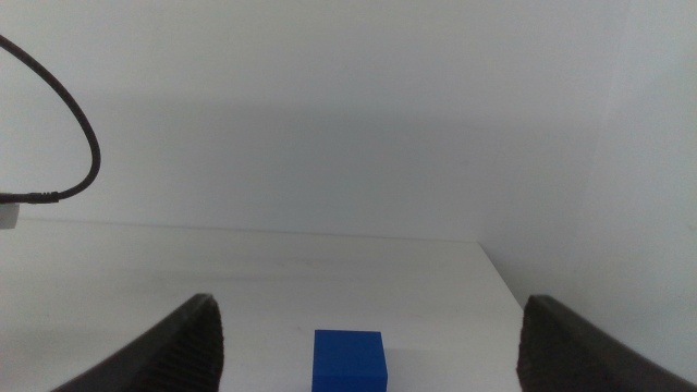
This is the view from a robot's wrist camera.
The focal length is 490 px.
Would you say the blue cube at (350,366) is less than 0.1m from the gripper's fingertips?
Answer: No.
